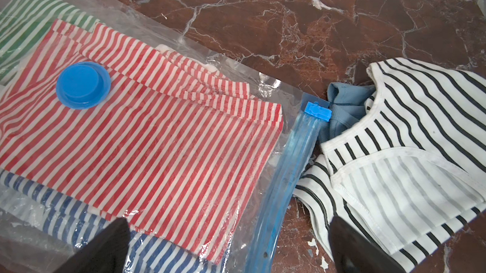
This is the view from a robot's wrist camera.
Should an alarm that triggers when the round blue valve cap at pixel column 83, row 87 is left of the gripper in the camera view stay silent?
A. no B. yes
A

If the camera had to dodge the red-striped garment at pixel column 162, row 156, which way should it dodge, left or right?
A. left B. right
B

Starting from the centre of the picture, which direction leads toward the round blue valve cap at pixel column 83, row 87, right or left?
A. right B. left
B

